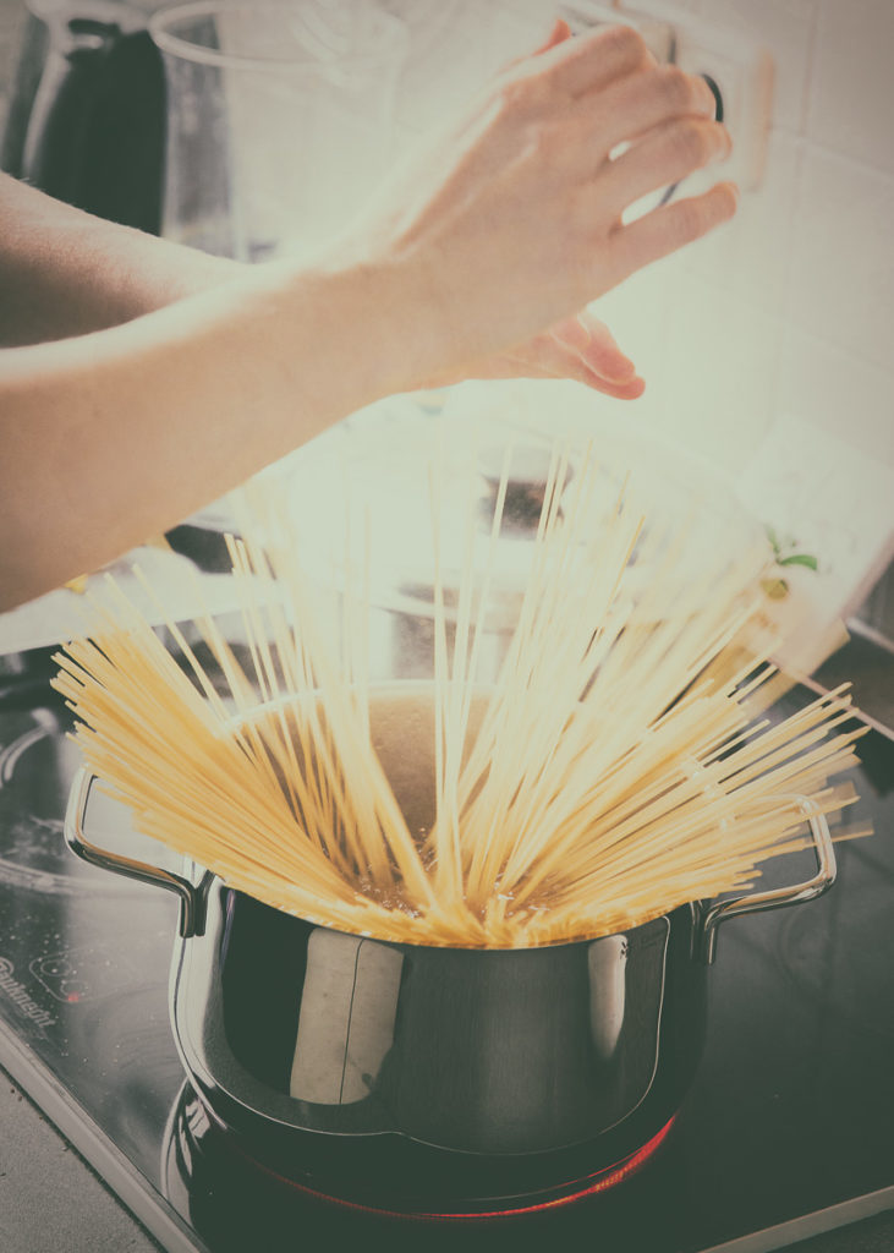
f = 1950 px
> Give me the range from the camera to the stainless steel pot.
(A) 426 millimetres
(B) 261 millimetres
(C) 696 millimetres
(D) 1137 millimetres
C
